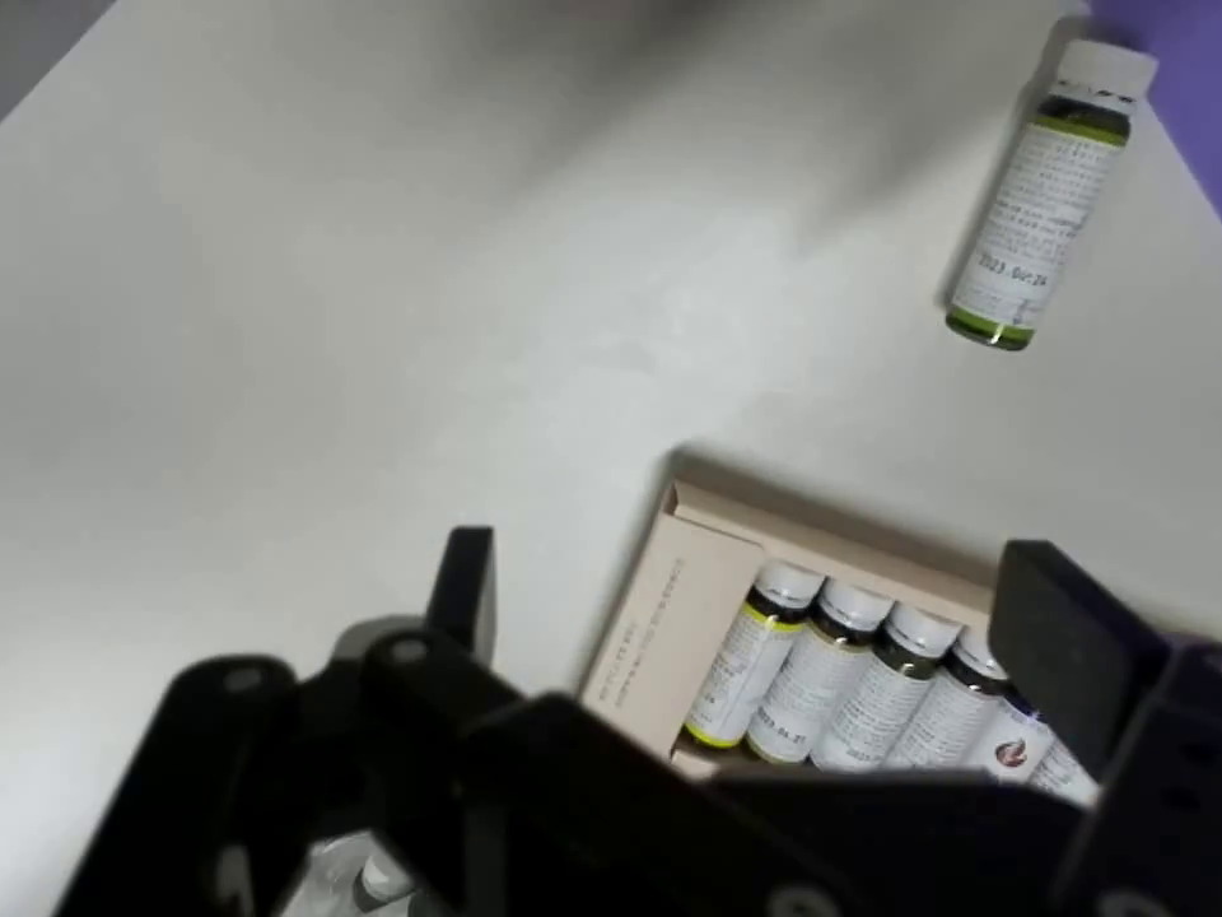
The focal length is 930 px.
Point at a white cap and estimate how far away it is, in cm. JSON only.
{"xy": [1109, 68], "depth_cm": 23.4}
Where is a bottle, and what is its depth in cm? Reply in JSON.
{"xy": [1074, 135], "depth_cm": 23.7}
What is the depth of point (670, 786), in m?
0.086
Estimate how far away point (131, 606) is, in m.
0.355
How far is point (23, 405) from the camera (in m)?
0.323
